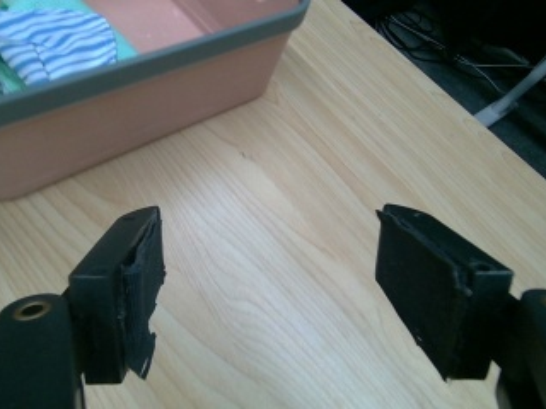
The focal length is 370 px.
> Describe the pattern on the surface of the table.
It has a light wood-grain pattern of fine streaks and curved lines.
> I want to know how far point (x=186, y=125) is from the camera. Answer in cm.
28.6 cm
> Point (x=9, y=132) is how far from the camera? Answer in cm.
17.4 cm
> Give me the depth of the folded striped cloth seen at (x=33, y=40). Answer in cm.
25.1 cm
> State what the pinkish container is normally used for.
It is normally used for storing or carrying things.
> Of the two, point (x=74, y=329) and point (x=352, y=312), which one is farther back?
point (x=352, y=312)
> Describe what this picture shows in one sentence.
Two black gripper fingers are open above a light wood-grained table, with a pinkish bin holding some cloth at the upper left and cables in the dark area beyond the table's edge.
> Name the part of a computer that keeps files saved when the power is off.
The storage drive, such as a hard disk or SSD, keeps files saved without power.
